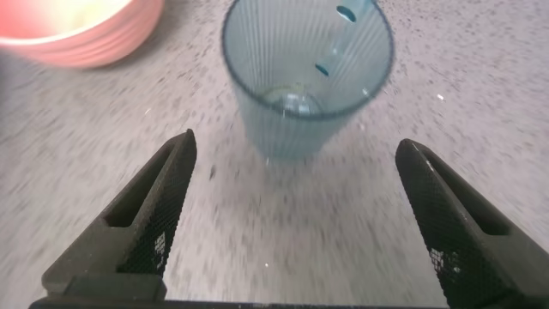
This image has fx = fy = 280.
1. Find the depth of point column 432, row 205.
The range from the camera to point column 432, row 205 is 9.7 centimeters.
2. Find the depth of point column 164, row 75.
The range from the camera to point column 164, row 75 is 24.3 centimeters.
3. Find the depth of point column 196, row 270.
The range from the camera to point column 196, row 270 is 20.2 centimeters.
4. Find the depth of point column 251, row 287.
The range from the camera to point column 251, row 287 is 20.1 centimeters.
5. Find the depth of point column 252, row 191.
The range from the camera to point column 252, row 191 is 22.0 centimeters.
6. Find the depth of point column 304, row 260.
The range from the camera to point column 304, row 260 is 20.8 centimeters.
